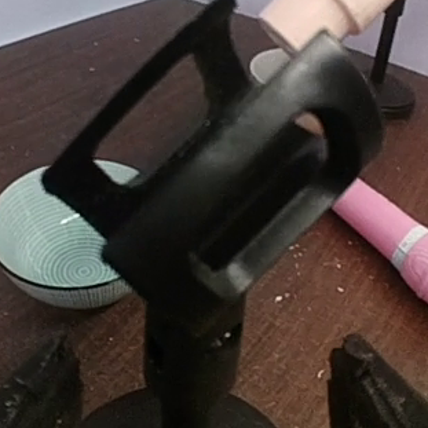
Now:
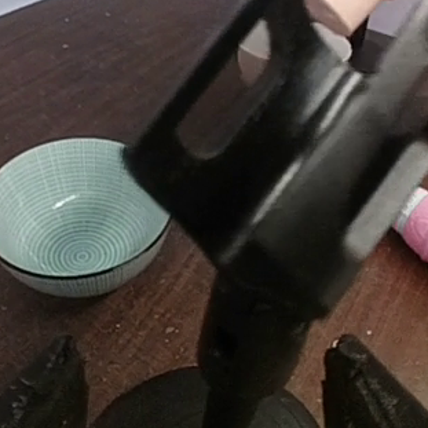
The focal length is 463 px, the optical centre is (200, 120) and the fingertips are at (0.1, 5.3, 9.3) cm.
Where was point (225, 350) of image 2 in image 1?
[155, 358]
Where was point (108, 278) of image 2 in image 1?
[104, 292]
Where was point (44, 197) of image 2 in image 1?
[53, 213]
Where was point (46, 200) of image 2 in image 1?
[54, 216]
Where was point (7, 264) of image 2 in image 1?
[10, 273]
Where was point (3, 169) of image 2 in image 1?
[14, 185]
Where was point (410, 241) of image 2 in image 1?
[407, 278]
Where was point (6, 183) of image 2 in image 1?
[16, 198]
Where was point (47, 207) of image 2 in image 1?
[55, 222]
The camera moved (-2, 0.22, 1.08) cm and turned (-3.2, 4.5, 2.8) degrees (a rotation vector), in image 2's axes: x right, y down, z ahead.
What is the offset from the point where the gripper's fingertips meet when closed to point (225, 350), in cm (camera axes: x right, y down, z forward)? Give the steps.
Same point in image 1: (155, 358)
Lens distortion: large, but it has little effect on this depth
With the camera's turn undone = (155, 358) rotated by (3.2, -4.5, -2.8) degrees = (131, 331)
Shift in x = 131 - 225 = -94 px
Pixels from centre = 131 - 200 = -69 px
Depth = (focal length · move right - pixels from centre · move ahead) / shift = (463 · (-2) - (-69) · 1.08) / (-94) = (-926 - (-74.52)) / (-94) = -851.48 / (-94) = 9.1 cm
Right of the camera ≈ 0.5 cm
Down from the camera ≈ 4.9 cm
Offset = (right, down, depth) - fingertips = (0.5, 4.9, 9.1) - (0.1, 5.3, 9.3) = (0.4, -0.4, -0.2) cm
Between the fingers? yes
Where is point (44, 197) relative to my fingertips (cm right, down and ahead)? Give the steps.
Same point in image 1: (53, 213)
Lens distortion: large, but it has little effect on this depth
With the camera's turn undone = (53, 213) rotated by (3.2, -4.5, -2.8) degrees = (18, 197)
Shift in x = 18 - 44 = -26 px
Pixels from centre = 18 - 200 = -182 px
Depth = (focal length · move right - pixels from centre · move ahead) / shift = (463 · (-2) - (-182) · 1.08) / (-26) = (-926 - (-196.56)) / (-26) = -729.44 / (-26) = 28.1 cm
Right of the camera ≈ -9.8 cm
Down from the camera ≈ 4.9 cm
Offset = (right, down, depth) - fingertips = (-9.8, 4.9, 28.1) - (0.1, 5.3, 9.3) = (-9.9, -0.4, 18.8) cm
Between the fingers? no
